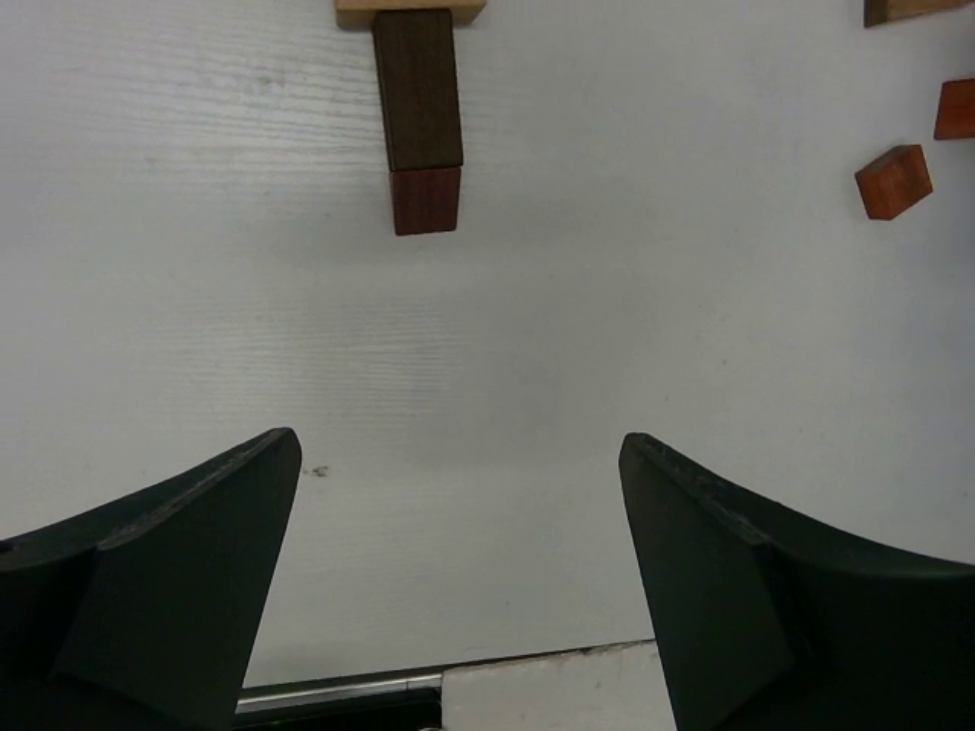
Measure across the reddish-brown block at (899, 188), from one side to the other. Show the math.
Real span: about 3.2 cm
Edge pixels: (879, 157), (911, 206)
Span in pixels = sqrt((911 - 879)^2 + (206 - 157)^2) = 59 px
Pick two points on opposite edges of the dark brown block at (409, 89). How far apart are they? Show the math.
Real span: about 3.0 cm
Edge pixels: (381, 92), (455, 86)
Span in pixels = sqrt((455 - 381)^2 + (92 - 86)^2) = 74 px
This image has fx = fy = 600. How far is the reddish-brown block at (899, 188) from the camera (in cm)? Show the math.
Distance from the camera = focal length * real span / span in pixels = 600 * 3.2 / 59 = 32.5 cm
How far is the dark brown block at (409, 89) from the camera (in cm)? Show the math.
Distance from the camera = focal length * real span / span in pixels = 600 * 3.0 / 74 = 24.3 cm
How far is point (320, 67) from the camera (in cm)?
25.4
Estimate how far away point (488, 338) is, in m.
0.307
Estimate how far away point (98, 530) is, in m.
0.082
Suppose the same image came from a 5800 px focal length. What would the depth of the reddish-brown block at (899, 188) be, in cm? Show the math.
Distance from the camera = focal length * real span / span in pixels = 5800 * 3.2 / 59 = 314.6 cm
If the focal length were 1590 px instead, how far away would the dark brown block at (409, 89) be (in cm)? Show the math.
Distance from the camera = focal length * real span / span in pixels = 1590 * 3.0 / 74 = 64.5 cm
